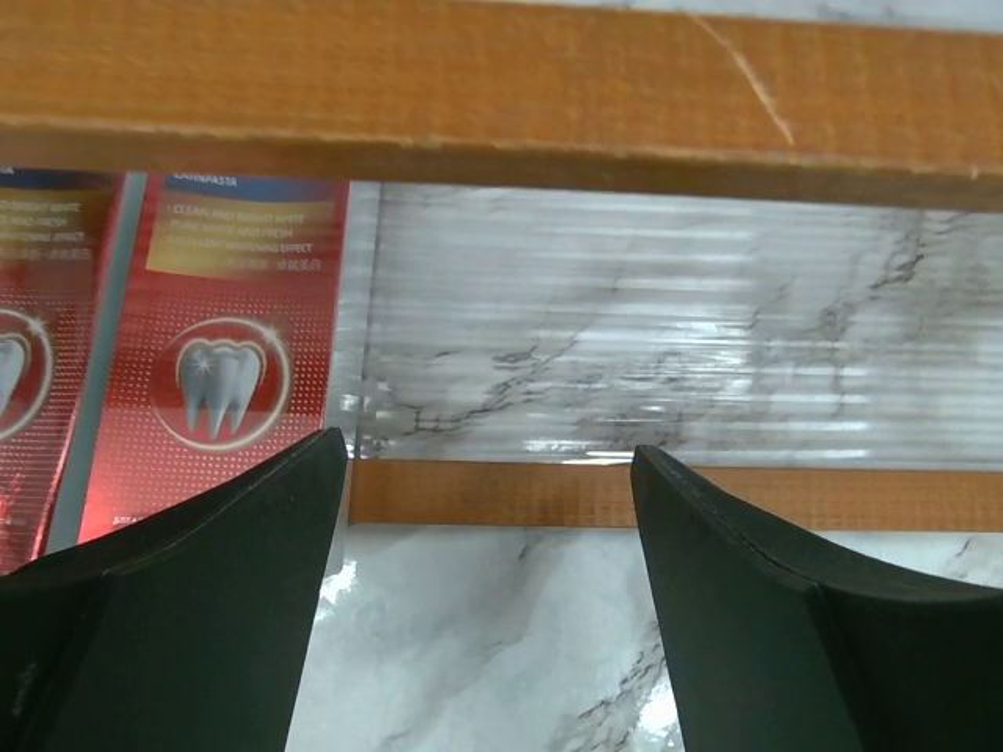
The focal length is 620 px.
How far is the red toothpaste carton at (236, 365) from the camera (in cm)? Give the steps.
Physical span ≈ 5.4 cm
Edge pixels: (116, 344), (327, 382)
Apparent span = √((327 − 116)² + (382 − 344)²) = 214 px
Depth = focal length × physical span / apparent span = 620 × 5.4 / 214 = 15.6 cm
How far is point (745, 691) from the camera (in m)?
0.08
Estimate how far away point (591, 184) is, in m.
0.07
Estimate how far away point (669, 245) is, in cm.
23.7
